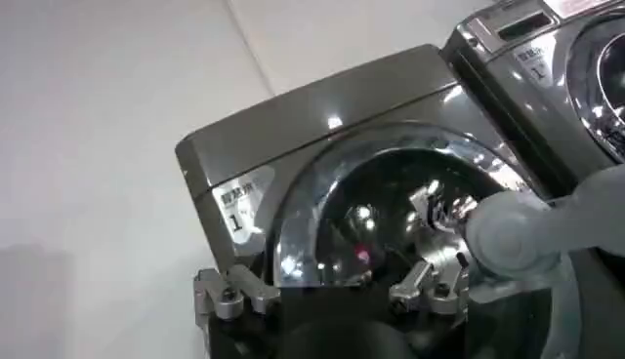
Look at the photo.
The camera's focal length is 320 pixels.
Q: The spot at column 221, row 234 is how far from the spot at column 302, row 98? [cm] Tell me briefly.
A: It's about 33.6 cm.
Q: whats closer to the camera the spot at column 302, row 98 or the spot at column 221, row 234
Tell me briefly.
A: The spot at column 221, row 234, by the look of it.
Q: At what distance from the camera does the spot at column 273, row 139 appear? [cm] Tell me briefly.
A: Roughly 66.4 cm from the viewpoint.
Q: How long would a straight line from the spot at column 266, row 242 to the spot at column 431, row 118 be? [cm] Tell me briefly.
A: Just about 44.5 cm.
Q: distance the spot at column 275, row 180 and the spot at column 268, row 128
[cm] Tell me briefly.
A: It comes to 11.9 cm.
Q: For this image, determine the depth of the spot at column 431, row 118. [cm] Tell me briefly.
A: Estimated at 71.0 cm.
